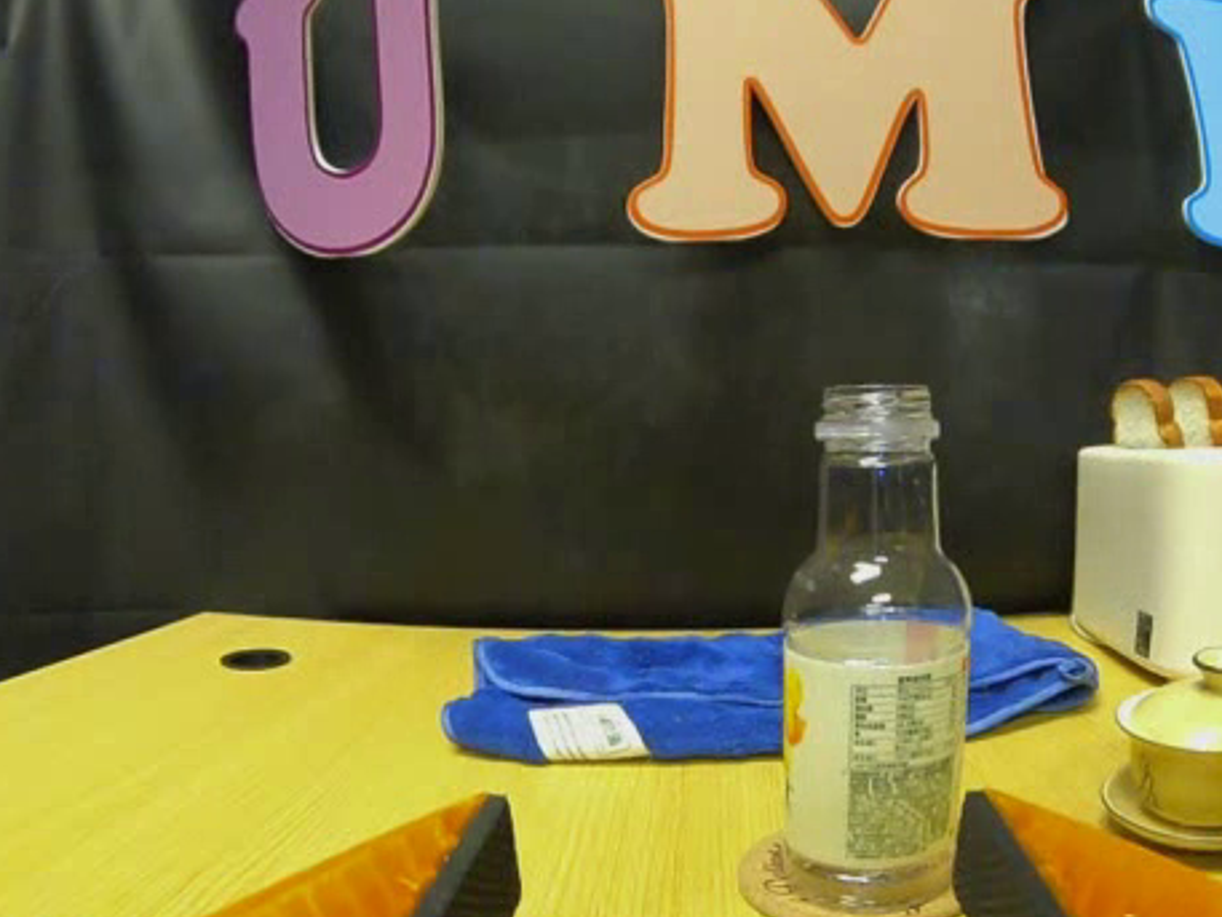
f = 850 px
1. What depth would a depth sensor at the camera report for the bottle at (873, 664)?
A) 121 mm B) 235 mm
B) 235 mm
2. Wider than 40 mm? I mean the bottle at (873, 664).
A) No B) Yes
B) Yes
